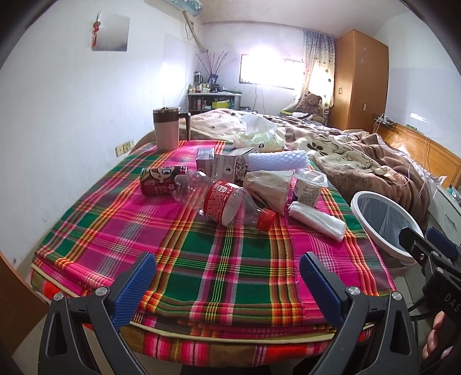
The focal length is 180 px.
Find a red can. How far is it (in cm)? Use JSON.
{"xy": [158, 182], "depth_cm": 29.2}
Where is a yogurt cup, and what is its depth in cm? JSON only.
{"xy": [309, 187], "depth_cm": 28.1}
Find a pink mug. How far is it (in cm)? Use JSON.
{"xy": [166, 129], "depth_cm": 48.2}
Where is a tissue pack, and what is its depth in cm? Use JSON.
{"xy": [259, 138], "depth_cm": 48.4}
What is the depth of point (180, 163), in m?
0.43
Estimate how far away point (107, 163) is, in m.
1.20
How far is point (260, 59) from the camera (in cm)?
207.8
